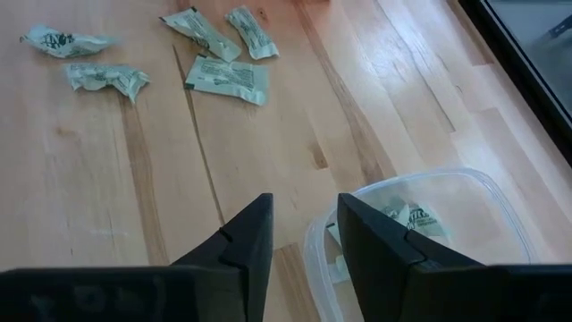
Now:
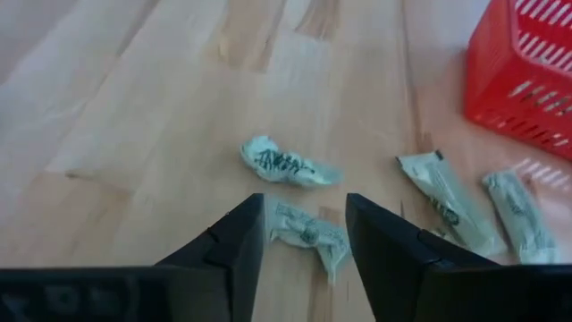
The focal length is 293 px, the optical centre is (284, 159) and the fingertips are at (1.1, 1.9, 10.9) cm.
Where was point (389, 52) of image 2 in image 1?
out of view
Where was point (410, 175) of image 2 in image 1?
[173, 26]
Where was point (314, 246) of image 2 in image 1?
[108, 83]
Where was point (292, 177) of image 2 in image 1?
[74, 44]
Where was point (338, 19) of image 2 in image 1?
out of view
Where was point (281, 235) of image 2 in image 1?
[83, 84]
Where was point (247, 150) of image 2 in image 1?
[30, 37]
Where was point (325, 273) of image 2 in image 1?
[128, 99]
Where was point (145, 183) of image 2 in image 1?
out of view
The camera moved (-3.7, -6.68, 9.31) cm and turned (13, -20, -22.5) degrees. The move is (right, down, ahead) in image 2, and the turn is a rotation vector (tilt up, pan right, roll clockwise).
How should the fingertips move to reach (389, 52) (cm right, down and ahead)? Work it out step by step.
Same point in image 1: out of view, so can't triangulate
Depth by eye: about 21.8 cm
Right of the camera: about 7.9 cm
Down from the camera: about -8.1 cm
From the fingertips = (right, down, depth) - fingertips = (7.9, -8.1, 21.8) - (1.1, 1.9, 10.9) = (6.8, -10.0, 10.9) cm
Between the fingers? no
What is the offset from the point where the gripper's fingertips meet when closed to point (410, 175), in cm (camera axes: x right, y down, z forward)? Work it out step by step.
Same point in image 1: (173, 26)
Lens distortion: small
With the camera's turn undone = (173, 26) rotated by (-13, 20, 22.5) degrees = (322, 93)
Parallax in x = 322 - 410 = -88 px
Pixels from centre = 322 - 284 = 38 px
Depth = (focal length * move right - pixels from centre * move ahead) / parallax = (293 * (-3.7) - 38 * 9.31) / (-88) = (-1084.1 - 353.78) / (-88) = -1437.88 / (-88) = 16.3 cm
Right of the camera = (x - centre x) * depth / focal length = (410 - 284) * 16.3 / 293 = 7.0 cm
Down from the camera = (y - centre y) * depth / focal length = (175 - 159) * 16.3 / 293 = 0.9 cm
From the fingertips = (right, down, depth) - fingertips = (7.0, 0.9, 16.3) - (1.1, 1.9, 10.9) = (5.9, -1.0, 5.4) cm
Between the fingers? no
